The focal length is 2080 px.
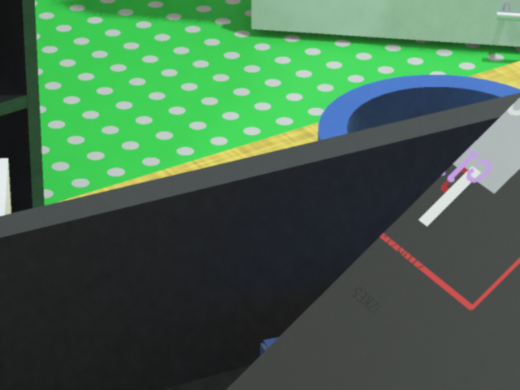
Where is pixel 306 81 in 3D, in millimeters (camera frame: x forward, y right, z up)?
(2416, 54, 131)

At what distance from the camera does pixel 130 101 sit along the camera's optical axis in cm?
236.6

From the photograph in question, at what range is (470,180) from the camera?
1.751 feet

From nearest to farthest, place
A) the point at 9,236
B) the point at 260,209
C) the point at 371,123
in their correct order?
the point at 9,236 → the point at 260,209 → the point at 371,123

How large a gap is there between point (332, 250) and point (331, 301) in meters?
0.16

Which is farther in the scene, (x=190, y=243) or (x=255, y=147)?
(x=255, y=147)

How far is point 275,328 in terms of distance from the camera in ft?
2.28

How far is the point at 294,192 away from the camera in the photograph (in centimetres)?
67.4

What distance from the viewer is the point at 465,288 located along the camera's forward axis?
20.08 inches

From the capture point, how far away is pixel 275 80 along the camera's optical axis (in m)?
2.42

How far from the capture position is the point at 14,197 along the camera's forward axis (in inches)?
79.62

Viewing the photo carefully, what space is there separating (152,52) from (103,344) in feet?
6.00

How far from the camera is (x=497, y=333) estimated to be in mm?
494

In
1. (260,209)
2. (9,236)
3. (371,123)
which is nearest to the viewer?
(9,236)

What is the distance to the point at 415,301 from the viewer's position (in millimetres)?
517

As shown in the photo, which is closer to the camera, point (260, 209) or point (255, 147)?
point (260, 209)

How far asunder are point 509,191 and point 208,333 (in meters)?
0.18

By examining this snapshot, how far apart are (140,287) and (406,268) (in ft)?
0.51

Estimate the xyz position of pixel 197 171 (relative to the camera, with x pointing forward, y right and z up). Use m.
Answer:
(0.665, -0.020, 0.008)

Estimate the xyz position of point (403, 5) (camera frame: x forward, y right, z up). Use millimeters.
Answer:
(2472, 170, 225)

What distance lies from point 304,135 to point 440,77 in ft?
0.20

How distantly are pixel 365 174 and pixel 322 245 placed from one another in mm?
28
